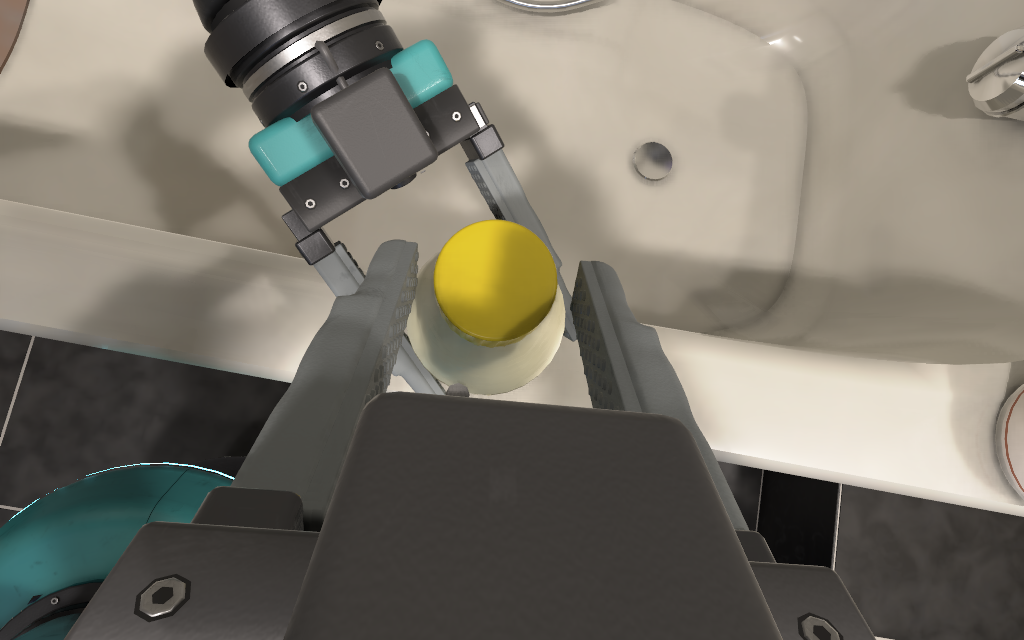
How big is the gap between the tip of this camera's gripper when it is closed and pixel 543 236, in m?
0.09

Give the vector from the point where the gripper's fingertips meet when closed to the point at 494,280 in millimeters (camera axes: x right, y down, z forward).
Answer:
(0, 2, -11)

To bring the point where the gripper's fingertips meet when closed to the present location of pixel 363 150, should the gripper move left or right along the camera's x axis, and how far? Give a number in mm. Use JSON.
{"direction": "left", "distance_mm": 47}

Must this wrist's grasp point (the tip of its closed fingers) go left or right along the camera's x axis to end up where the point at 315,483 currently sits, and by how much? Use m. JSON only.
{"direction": "left", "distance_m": 0.024}

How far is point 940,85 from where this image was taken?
611 millimetres

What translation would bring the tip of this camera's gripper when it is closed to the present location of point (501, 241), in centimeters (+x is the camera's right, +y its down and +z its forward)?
(0.2, -0.9, -1.0)

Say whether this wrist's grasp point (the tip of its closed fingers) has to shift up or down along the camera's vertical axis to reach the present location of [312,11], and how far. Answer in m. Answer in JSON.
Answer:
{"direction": "up", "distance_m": 0.091}

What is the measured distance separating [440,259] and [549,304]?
3.4 cm

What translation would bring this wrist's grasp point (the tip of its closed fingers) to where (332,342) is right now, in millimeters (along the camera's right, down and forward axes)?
(-32, 18, -58)

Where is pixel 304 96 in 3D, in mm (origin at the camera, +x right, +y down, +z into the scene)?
(-73, -79, 192)

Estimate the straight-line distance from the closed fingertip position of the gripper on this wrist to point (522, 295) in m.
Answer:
0.01

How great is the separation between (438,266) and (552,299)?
0.03 meters

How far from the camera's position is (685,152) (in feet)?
2.61

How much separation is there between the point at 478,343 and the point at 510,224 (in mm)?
37

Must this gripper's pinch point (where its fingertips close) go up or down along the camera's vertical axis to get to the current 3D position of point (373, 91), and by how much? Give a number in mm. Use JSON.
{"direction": "up", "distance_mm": 65}

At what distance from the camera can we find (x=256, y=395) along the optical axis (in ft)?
2.85

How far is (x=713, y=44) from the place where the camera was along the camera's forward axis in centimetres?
81.6

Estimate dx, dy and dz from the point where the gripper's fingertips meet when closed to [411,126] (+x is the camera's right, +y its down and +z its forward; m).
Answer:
(-0.031, -0.055, 0.026)

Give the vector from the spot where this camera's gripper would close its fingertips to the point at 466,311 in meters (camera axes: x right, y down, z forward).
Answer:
(-0.008, 0.011, -0.013)

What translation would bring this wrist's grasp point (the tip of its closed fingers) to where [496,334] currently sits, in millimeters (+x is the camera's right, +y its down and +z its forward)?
(0, 18, -13)
